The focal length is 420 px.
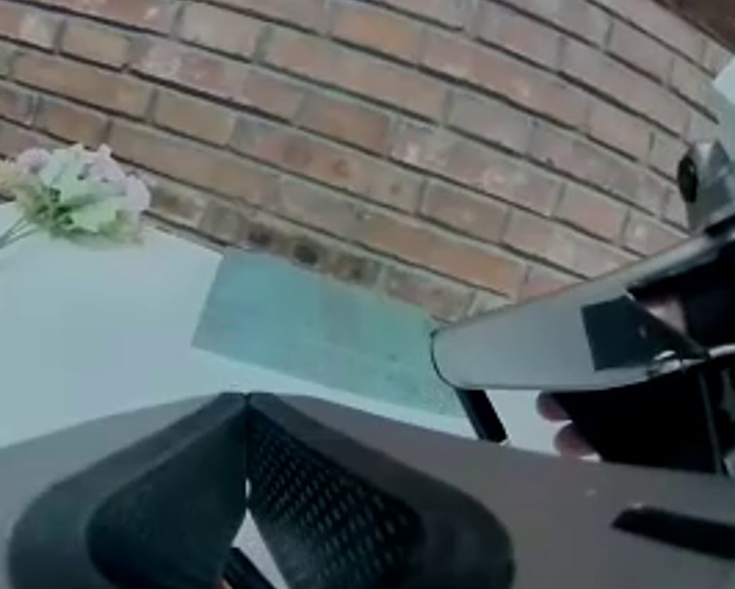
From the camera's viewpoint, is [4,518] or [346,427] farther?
[346,427]

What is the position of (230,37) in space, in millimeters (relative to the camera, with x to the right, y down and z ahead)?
(-156, -315, 427)

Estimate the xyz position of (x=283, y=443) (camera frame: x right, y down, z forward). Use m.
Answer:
(-0.018, 0.035, 0.098)

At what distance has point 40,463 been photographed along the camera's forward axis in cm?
6.4

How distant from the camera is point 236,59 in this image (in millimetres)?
440

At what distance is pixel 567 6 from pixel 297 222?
0.465m

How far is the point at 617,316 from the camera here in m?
0.119

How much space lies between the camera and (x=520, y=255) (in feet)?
1.900

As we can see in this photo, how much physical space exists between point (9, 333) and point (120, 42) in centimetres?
41.5

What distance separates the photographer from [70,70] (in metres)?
0.404

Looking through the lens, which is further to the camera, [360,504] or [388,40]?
[388,40]

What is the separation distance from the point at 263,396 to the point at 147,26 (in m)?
0.527

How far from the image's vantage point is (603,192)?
0.567 meters

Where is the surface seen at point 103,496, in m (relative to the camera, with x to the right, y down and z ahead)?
(-0.041, 0.037, 0.060)

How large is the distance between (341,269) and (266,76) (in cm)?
26.7

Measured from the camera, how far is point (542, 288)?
0.602 metres

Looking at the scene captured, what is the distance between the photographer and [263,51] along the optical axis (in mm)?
440

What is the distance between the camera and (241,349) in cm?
32.3

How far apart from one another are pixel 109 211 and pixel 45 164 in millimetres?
91

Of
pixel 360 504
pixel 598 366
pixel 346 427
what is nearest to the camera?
pixel 360 504

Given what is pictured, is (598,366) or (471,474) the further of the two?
(598,366)

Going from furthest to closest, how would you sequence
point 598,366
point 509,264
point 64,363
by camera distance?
point 509,264 → point 64,363 → point 598,366

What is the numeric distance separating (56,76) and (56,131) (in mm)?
80
